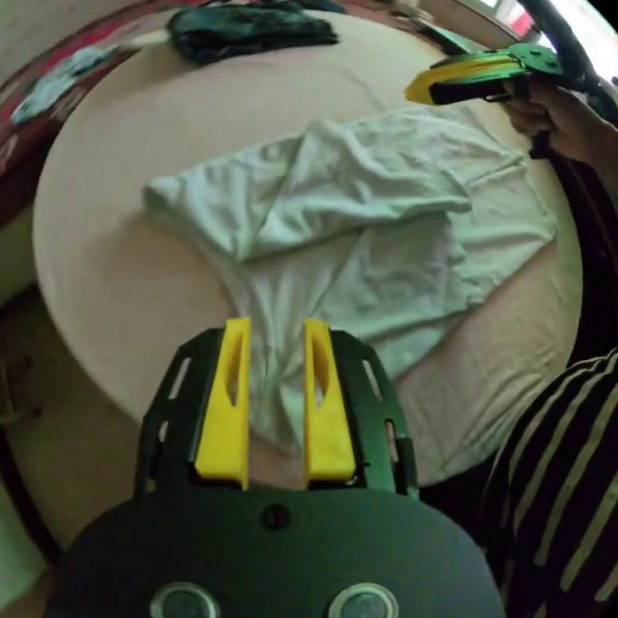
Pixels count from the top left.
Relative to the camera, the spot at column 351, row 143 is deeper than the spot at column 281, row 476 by 0.05m.
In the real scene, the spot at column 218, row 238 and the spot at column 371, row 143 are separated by 0.20m, point to point.
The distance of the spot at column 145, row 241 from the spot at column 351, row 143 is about 0.22m.
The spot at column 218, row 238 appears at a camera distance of 0.19m.
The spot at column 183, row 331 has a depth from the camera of 0.18m.
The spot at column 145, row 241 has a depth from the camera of 0.19m.
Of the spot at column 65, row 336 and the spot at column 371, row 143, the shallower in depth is the spot at column 65, row 336.
